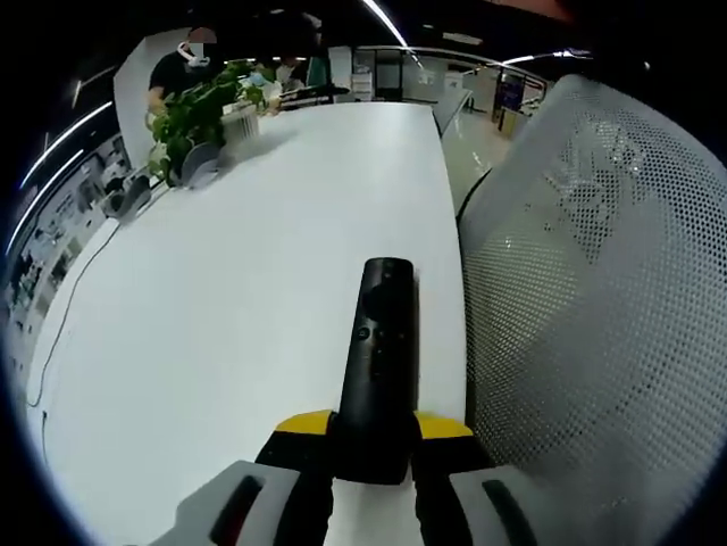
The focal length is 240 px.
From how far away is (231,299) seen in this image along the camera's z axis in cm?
17.5

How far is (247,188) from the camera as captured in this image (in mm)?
313

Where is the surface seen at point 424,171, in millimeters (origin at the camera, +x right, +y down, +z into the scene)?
(73, -185, 325)

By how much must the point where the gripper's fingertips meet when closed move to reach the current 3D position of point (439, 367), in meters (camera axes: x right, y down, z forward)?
(0.042, -0.004, 0.017)

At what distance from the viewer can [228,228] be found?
0.244m

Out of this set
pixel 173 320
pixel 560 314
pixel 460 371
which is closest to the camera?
pixel 560 314

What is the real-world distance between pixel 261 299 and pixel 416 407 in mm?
137

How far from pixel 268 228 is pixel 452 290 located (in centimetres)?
19.7

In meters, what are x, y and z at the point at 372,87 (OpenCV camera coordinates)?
(-0.096, -5.016, 4.236)

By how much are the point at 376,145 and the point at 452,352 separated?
0.429 m

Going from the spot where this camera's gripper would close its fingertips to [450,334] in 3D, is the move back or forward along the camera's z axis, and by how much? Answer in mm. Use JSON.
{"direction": "forward", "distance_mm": 31}

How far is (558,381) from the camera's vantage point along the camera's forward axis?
0.308 ft

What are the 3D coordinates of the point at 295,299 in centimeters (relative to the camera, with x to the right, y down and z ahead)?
(-6.0, 0.5, 17.5)

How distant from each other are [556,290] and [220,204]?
0.405m

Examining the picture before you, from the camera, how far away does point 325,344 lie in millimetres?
152

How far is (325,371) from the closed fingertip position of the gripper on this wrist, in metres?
0.033

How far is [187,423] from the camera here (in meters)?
0.108

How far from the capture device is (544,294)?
121 millimetres

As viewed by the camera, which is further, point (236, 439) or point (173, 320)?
point (173, 320)

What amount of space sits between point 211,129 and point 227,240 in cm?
35.7

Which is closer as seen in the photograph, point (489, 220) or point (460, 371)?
point (460, 371)

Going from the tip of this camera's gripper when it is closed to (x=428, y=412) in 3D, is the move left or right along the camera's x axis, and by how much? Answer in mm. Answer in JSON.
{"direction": "right", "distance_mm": 33}

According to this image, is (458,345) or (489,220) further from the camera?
(489,220)

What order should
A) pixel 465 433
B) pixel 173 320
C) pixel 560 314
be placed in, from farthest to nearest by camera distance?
pixel 173 320 > pixel 560 314 > pixel 465 433

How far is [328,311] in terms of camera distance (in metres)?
0.168

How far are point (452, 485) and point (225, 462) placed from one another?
0.431 ft

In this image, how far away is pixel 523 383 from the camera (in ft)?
0.377
